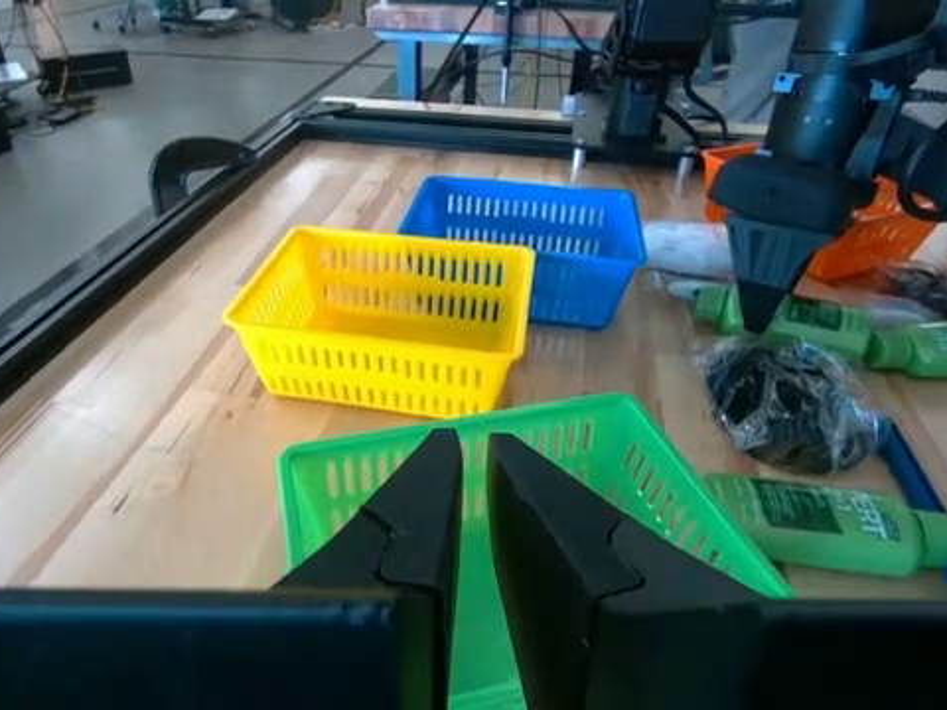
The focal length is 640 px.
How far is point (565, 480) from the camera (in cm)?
8.4
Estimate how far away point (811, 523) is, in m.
0.269
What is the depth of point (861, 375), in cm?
38.9
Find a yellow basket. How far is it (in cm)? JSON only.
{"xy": [375, 316], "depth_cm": 43.7}
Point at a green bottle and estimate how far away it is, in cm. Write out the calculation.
Location: (835, 529)
Edge pixels: (828, 567), (838, 490)
Span in the image = √((838 - 828)² + (567 - 490)²) = 78 px
True span ≈ 3.3 cm
Depth = focal length · true span / span in the image = 640 · 3.3 / 78 = 27.1 cm
